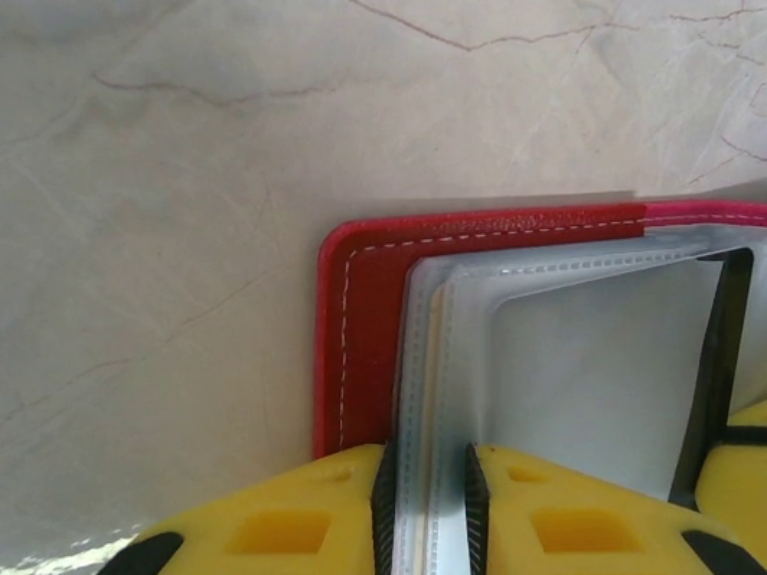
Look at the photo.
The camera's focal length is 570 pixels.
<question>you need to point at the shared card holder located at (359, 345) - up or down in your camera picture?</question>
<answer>up</answer>
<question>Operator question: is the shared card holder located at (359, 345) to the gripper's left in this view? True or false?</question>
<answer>true</answer>
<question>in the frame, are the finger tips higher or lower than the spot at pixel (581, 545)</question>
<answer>higher</answer>
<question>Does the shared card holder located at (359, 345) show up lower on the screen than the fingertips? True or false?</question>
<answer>false</answer>
